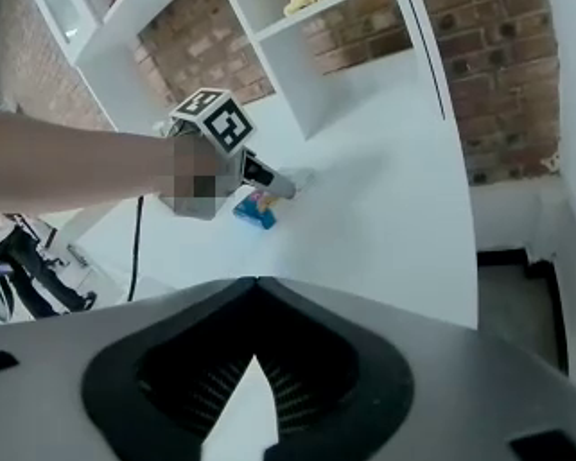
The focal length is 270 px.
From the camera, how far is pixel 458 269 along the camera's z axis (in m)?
0.248

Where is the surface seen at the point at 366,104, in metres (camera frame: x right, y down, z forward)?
(0.184, -0.272, 0.555)

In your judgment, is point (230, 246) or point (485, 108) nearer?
point (230, 246)

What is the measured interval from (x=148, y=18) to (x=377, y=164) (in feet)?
2.918

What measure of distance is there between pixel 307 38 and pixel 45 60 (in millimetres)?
1932

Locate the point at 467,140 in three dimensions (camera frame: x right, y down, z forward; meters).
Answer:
(0.530, -0.229, 0.695)

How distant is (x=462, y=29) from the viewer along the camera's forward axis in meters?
0.477

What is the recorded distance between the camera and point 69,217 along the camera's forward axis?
120.2 centimetres

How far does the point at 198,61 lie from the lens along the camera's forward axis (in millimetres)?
823

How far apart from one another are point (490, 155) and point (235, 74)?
86.5 centimetres

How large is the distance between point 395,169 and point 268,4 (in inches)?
16.96

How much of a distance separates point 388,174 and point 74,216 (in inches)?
58.51

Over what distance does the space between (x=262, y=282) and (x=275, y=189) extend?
0.941 ft

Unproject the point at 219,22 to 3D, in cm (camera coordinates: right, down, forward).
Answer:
(-21.4, -65.5, 67.6)

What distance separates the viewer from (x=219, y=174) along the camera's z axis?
0.319m

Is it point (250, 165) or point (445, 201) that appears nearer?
point (445, 201)

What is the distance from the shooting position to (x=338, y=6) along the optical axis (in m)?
0.540

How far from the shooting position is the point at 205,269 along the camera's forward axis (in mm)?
420

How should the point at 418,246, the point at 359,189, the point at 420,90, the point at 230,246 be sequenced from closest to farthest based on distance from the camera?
the point at 418,246 → the point at 359,189 → the point at 230,246 → the point at 420,90

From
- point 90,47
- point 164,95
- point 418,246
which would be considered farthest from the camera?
point 164,95

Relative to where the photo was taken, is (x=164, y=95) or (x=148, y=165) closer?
(x=148, y=165)

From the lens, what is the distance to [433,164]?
0.352 meters

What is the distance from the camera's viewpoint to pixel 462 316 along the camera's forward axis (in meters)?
0.220
